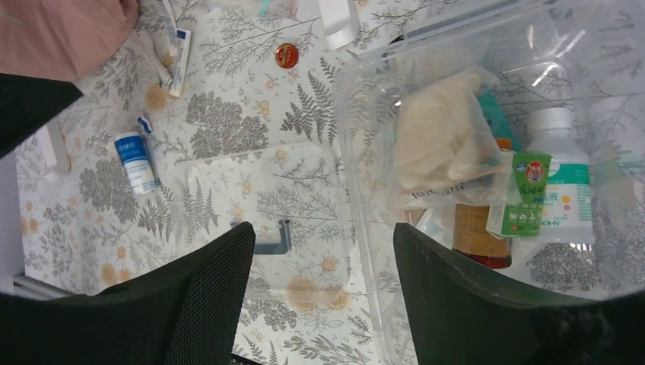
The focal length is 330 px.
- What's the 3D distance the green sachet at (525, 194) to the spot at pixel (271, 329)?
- roughly 0.324 m
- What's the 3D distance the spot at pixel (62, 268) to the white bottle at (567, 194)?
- roughly 0.748 m
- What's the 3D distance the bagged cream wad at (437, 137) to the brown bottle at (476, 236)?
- roughly 0.080 m
